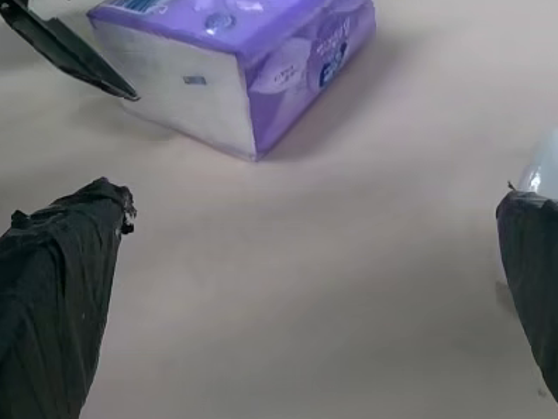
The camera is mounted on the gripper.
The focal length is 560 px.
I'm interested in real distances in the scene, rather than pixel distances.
Input: how far between point 546,243 and point 522,280
Roughly is fine. Reply in plain English.
Output: Around 10 mm.
Input: how far between point 202,182 and point 230,305
Roughly is fine. Reply in plain English.
Output: Around 71 mm.
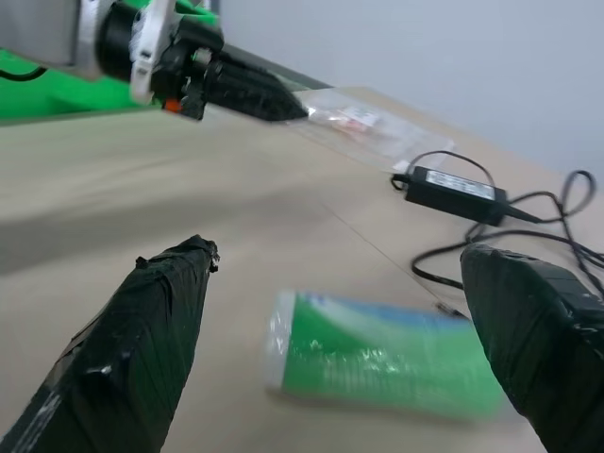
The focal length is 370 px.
Input: how far between point 176,279 and point 574,420
Roughly is fine. Reply in plain English.
Output: Around 74 mm.
Input: how far between point 504,194 and point 70,33
Roughly is fine. Reply in plain English.
Output: Around 410 mm.
